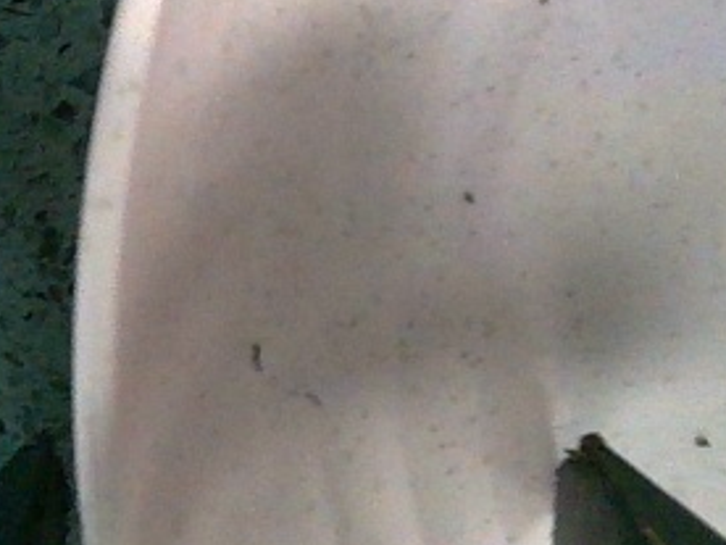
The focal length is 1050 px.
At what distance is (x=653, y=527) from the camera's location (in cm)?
8.9

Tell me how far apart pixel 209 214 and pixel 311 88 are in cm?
1.5

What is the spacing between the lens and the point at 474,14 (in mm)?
98

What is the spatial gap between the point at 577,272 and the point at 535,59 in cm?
2.1

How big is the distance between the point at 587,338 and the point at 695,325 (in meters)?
0.01

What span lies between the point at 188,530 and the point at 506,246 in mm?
41

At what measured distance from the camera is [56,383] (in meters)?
0.10

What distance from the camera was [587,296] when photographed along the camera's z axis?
0.11 metres

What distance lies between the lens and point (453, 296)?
0.10m

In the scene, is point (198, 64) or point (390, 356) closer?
point (198, 64)

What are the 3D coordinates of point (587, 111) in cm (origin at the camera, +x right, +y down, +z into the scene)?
(2.1, -1.5, 10.2)

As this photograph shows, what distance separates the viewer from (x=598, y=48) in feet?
0.33

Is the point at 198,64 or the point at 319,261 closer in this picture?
the point at 198,64

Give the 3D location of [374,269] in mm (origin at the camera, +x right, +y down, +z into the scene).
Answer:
(1, 0, 101)

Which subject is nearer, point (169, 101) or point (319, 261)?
point (169, 101)

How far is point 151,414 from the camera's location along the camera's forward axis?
8.1cm

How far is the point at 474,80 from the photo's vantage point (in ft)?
0.33

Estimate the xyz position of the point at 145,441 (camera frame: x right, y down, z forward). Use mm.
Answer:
(-17, 13, 79)

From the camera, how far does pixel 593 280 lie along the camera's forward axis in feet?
0.35

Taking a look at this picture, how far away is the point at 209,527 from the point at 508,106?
0.154 ft
